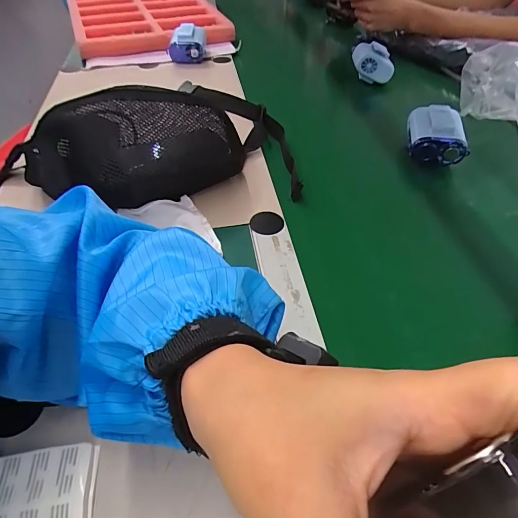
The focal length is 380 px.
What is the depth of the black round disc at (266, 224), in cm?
41.7
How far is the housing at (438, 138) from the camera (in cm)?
50.5
